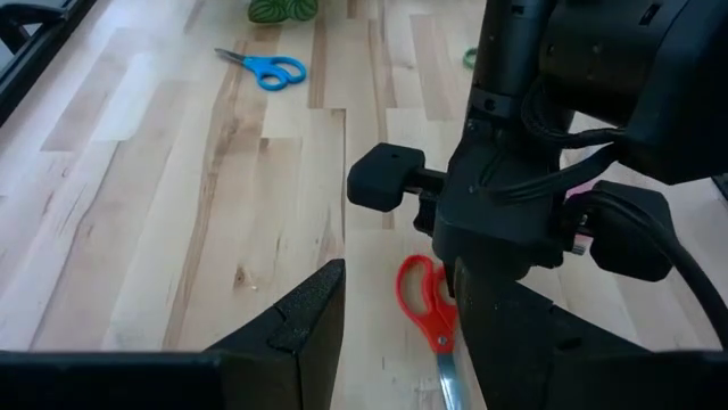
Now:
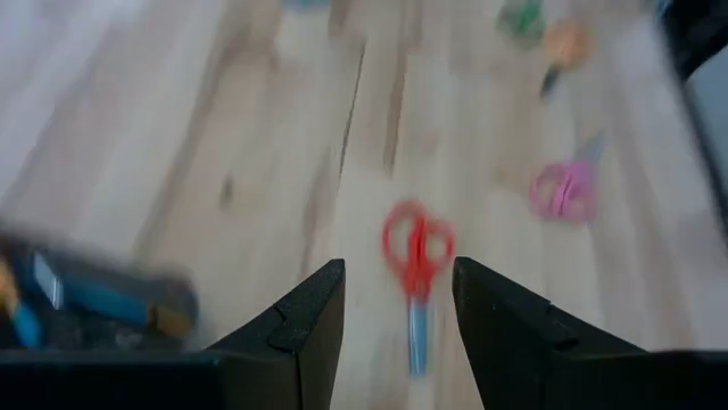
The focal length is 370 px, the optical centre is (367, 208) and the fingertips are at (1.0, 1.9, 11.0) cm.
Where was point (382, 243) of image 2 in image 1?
[397, 299]
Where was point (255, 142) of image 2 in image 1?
[259, 224]
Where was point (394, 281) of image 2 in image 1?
[417, 332]
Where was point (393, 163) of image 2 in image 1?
[392, 217]
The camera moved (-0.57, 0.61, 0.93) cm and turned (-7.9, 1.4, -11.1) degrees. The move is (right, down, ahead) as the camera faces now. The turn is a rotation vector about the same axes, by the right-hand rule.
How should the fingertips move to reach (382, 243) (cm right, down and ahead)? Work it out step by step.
Same point in image 1: (397, 299)
Lens distortion: small
Corrected for the turn = (397, 299) rotated by (7.9, -1.4, 11.1) degrees = (375, 250)
Disparity in x = 375 - 382 = -7 px, too small to triangulate
Estimated depth ≈ 28.2 cm
Right of the camera = (x - centre x) × depth / focal length = (382 - 367) × 28.2 / 370 = 1.1 cm
Down from the camera = (y - centre y) × depth / focal length = (243 - 208) × 28.2 / 370 = 2.7 cm
From the fingertips = (right, down, depth) - fingertips = (1.1, 2.7, 28.2) - (1.0, 1.9, 11.0) = (0.1, 0.8, 17.2) cm
Between the fingers? no
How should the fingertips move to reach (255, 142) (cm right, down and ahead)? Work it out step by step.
Same point in image 1: (259, 224)
Lens distortion: small
Corrected for the turn = (259, 224) rotated by (7.9, -1.4, 11.1) degrees = (252, 151)
Disparity in y = 151 - 142 = 9 px, too small to triangulate
Estimated depth ≈ 30.6 cm
Right of the camera = (x - centre x) × depth / focal length = (255 - 367) × 30.6 / 370 = -9.3 cm
Down from the camera = (y - centre y) × depth / focal length = (142 - 208) × 30.6 / 370 = -5.5 cm
From the fingertips = (right, down, depth) - fingertips = (-9.3, -5.5, 30.6) - (1.0, 1.9, 11.0) = (-10.3, -7.4, 19.6) cm
Between the fingers? no
